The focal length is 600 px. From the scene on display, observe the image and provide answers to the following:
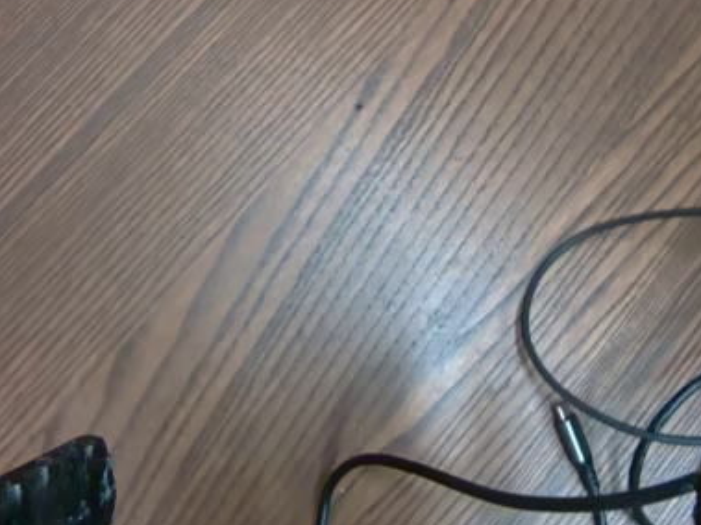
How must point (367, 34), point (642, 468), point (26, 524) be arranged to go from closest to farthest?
point (26, 524) < point (642, 468) < point (367, 34)

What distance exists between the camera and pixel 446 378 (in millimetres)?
284

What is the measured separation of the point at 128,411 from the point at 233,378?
51 millimetres

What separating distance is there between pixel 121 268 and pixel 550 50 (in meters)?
0.243

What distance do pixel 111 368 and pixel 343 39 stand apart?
19.9cm

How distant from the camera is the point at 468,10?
1.026 ft

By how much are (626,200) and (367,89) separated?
143 millimetres

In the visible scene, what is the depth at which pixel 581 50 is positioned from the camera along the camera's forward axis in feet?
1.001

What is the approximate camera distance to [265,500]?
28.1 centimetres

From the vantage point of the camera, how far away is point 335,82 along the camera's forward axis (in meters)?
0.311

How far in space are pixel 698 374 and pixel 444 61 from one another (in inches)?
7.93

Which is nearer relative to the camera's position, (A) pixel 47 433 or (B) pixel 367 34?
(A) pixel 47 433

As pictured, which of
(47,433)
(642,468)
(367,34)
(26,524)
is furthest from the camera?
(367,34)

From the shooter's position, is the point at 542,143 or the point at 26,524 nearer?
the point at 26,524

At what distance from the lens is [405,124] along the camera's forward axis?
30.5 cm

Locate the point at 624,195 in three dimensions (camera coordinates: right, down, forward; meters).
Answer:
(0.139, -0.034, 0.291)

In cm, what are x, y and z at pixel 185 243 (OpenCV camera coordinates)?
(-7.9, -1.0, 30.3)

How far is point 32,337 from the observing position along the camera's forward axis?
301 millimetres

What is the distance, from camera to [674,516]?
26.6 cm

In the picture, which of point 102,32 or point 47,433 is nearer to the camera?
point 47,433

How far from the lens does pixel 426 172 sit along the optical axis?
300 millimetres

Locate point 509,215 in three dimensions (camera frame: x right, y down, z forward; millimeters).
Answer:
(80, -24, 294)

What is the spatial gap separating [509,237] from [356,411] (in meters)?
0.112
